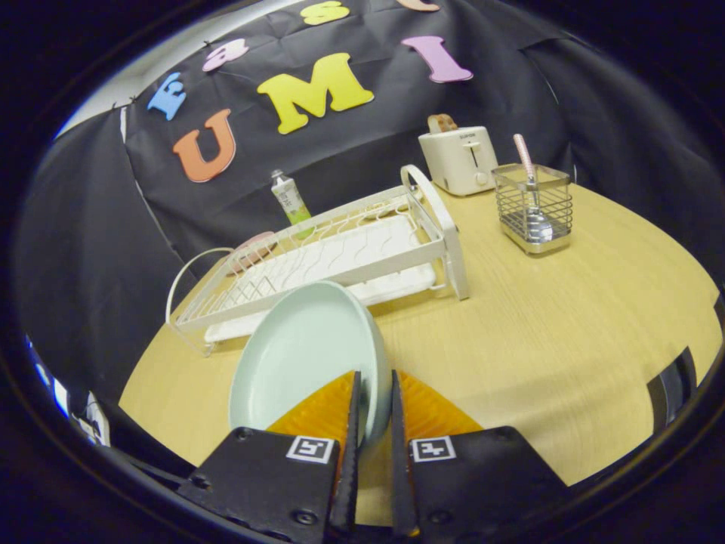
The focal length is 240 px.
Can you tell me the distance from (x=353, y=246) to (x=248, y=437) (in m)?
0.402

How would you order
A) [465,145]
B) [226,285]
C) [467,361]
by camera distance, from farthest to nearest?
[226,285]
[465,145]
[467,361]

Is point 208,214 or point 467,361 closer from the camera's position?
point 467,361

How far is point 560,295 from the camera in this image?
186mm

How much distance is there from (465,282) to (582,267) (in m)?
0.160

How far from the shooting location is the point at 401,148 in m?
0.683

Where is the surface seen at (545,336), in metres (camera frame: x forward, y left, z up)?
(0.158, -0.157, -0.063)

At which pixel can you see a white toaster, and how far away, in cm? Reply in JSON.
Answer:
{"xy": [458, 159], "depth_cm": 44.5}

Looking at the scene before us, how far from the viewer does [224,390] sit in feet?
0.811

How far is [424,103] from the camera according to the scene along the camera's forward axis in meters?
0.575

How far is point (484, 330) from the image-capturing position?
0.197 m

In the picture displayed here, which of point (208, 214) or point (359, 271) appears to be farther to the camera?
point (208, 214)

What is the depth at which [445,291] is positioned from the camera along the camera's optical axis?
0.269m

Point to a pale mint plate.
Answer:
(300, 356)

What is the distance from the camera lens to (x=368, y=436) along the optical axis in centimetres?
8.6

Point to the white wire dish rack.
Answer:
(341,253)

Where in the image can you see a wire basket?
(534, 207)

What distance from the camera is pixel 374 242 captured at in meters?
0.428

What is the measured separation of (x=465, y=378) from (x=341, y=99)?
2.866 ft

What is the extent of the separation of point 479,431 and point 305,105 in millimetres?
924

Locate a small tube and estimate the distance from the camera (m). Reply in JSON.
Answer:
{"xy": [288, 198], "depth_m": 0.559}

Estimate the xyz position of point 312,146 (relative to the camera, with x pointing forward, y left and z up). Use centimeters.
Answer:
(69.9, 17.4, 47.8)
